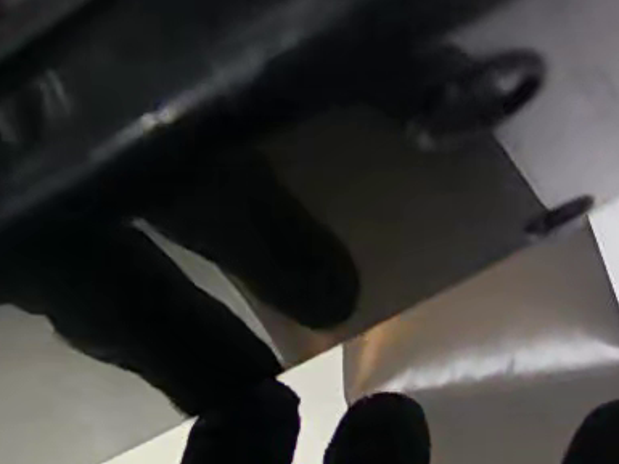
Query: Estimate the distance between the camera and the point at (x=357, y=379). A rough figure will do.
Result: 56 centimeters.
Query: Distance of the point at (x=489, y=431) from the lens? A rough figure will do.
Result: 53 centimeters.
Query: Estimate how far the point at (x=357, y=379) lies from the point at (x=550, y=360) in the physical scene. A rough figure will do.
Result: 12 centimeters.
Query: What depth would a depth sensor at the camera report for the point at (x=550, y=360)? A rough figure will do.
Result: 56 centimeters.
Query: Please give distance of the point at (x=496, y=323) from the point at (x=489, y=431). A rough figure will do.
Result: 8 centimeters.
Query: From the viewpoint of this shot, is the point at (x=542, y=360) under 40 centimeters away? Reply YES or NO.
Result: NO.
